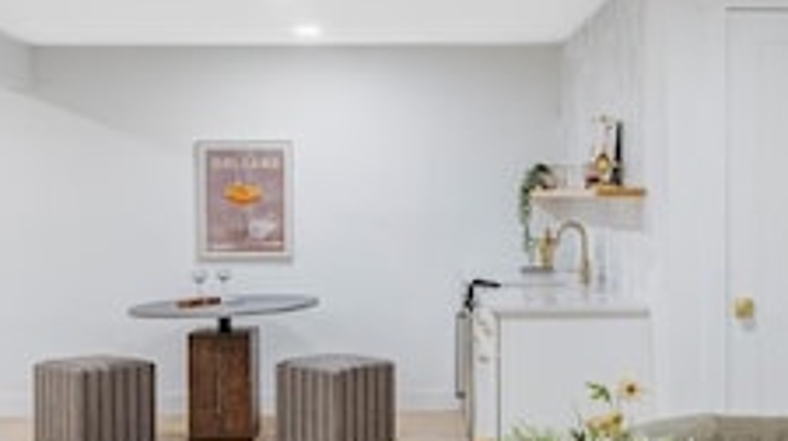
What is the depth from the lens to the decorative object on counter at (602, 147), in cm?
628.9
